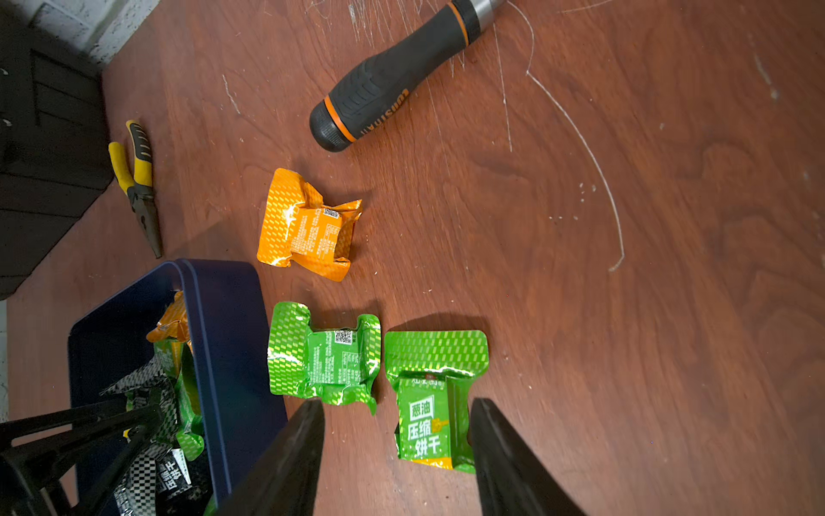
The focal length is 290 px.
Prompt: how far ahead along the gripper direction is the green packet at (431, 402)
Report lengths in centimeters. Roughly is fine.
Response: approx. 5 cm

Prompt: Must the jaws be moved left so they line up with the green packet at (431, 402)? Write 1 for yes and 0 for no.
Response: 0

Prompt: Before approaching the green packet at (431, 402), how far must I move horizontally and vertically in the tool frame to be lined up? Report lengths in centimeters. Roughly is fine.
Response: right 1 cm, down 5 cm

